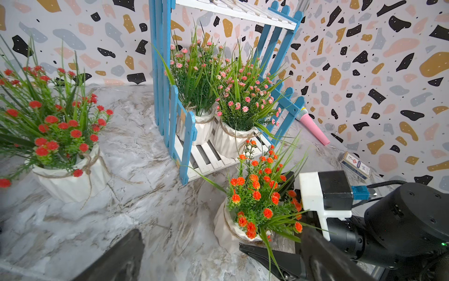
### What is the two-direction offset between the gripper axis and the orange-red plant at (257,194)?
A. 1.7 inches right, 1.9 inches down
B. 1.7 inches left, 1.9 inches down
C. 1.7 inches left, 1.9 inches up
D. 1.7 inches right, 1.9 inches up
A

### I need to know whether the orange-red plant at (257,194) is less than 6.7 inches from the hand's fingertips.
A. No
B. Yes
B

